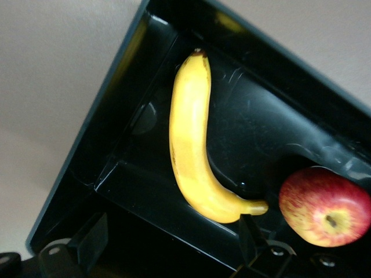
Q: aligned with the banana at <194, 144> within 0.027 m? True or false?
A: False
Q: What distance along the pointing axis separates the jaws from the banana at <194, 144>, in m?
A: 0.053
